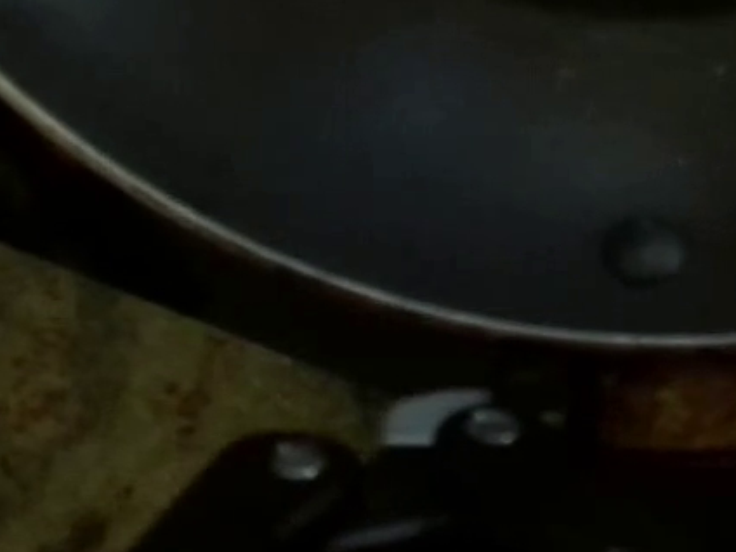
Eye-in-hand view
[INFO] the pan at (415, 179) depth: 15 cm.
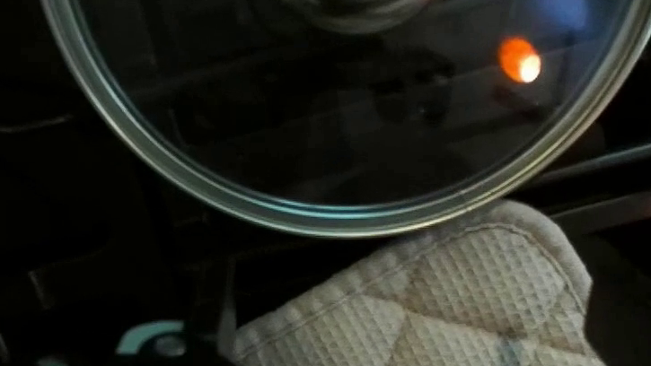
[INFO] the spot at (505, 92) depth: 24 cm.
